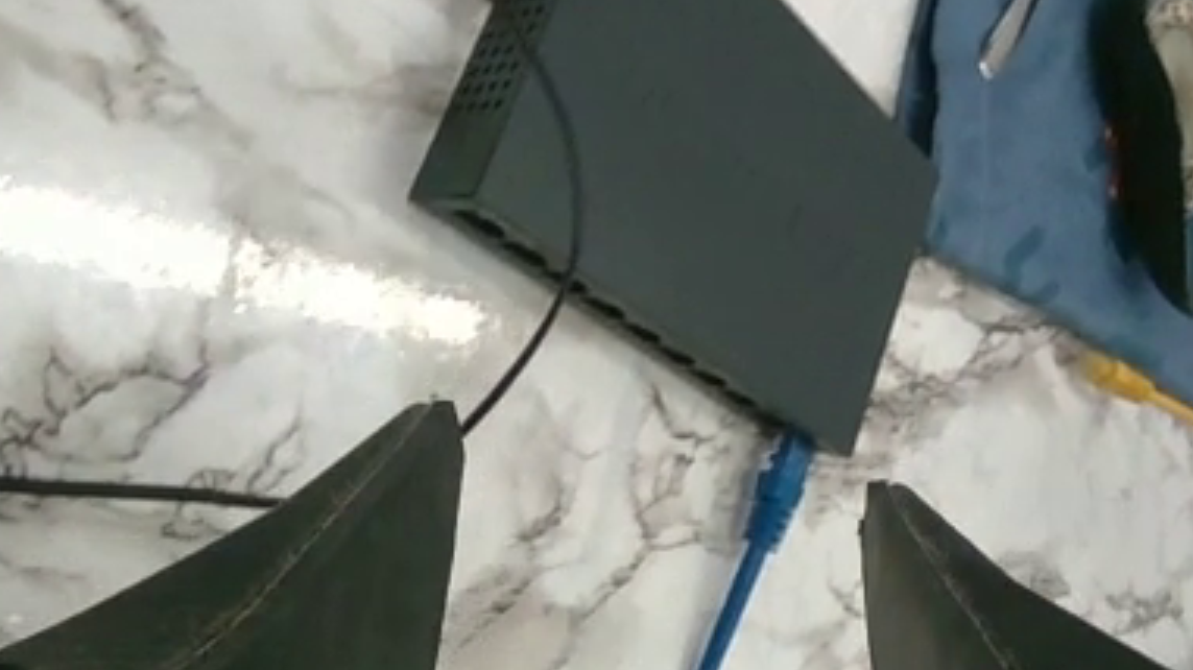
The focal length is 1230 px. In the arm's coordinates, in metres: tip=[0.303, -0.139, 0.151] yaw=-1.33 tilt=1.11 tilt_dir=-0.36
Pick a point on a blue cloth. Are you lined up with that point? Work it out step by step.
Blue cloth: at (1022, 220)
Where the gripper would land if it went straight down: (158, 429)
Offset right in the picture ≈ 0.321 m
Offset up in the picture ≈ 0.055 m
Picture right, in the arm's axes = (cos(yaw), sin(yaw)) = (cos(-1.33), sin(-1.33)) = (0.238, -0.971)
Picture up, in the arm's axes = (-sin(yaw), cos(yaw)) = (0.971, 0.238)
Move = offset right × picture right + offset up × picture up = 0.321 × (0.238, -0.971) + 0.055 × (0.971, 0.238) = (0.130, -0.299) m
Target = tip + move = (0.303, -0.139) + (0.130, -0.299) = (0.433, -0.438) m
Length of the move = √(0.130² + (-0.299)²) = 0.326 m
Lined up (within 0.02 m)? 0.326 ≥ 0.02, so no
